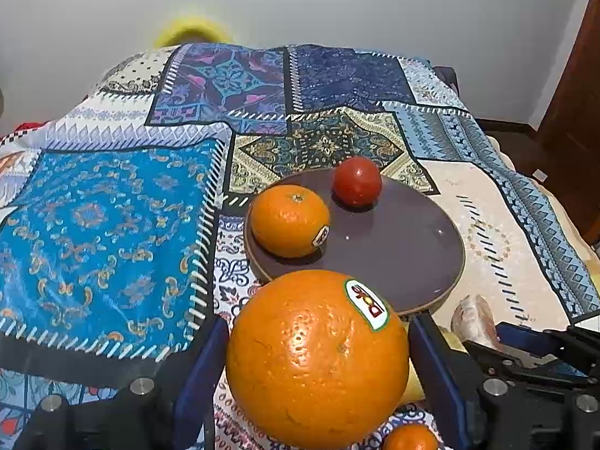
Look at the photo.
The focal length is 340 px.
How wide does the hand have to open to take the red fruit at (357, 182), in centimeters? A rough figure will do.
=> 5 centimeters
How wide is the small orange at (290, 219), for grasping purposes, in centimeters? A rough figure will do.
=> 6 centimeters
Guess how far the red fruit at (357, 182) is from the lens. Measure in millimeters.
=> 315 millimeters
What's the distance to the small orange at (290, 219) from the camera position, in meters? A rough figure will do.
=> 0.25 meters
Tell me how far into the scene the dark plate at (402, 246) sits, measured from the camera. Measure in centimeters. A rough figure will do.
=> 30 centimeters
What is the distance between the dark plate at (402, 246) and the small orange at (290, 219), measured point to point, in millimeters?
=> 112 millimeters
